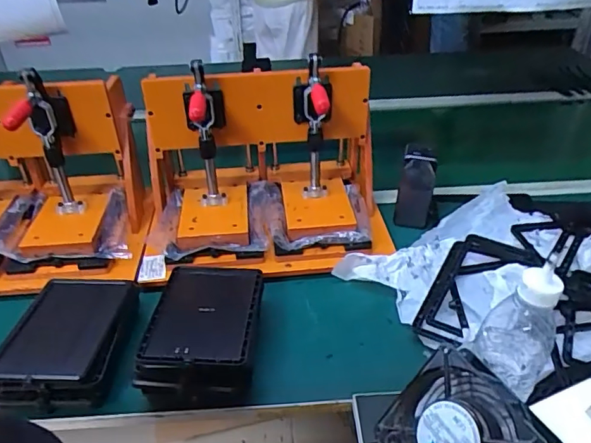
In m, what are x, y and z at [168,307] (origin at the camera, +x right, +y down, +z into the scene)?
(-0.152, 0.103, 0.587)

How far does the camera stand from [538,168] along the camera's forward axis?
1.458 m

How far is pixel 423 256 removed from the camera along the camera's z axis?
28.25 inches

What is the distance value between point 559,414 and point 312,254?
0.390m

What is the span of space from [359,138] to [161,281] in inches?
15.02

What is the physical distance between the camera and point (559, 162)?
1461 millimetres

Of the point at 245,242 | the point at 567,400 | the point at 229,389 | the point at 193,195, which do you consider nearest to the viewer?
the point at 567,400

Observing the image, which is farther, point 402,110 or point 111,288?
point 402,110

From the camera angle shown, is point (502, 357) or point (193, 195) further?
point (193, 195)

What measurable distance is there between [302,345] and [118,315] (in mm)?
236

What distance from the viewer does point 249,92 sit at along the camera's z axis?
2.372 ft

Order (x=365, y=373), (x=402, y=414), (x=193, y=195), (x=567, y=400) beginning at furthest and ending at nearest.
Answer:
(x=193, y=195)
(x=365, y=373)
(x=402, y=414)
(x=567, y=400)

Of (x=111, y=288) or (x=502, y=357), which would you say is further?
(x=111, y=288)

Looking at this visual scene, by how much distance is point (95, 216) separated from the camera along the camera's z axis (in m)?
0.777

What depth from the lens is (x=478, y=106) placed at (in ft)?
4.341

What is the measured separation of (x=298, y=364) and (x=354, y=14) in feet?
7.891

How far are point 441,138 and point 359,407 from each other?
102.9 cm

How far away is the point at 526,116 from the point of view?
53.13 inches

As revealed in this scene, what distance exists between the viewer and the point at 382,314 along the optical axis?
66.1 cm

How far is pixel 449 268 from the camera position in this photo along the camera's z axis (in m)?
0.683

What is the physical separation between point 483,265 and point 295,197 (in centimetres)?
30.3

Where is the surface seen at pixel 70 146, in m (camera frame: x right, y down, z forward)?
(-0.343, -0.114, 0.746)

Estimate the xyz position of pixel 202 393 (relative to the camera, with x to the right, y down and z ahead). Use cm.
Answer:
(-10.0, 18.5, 52.7)
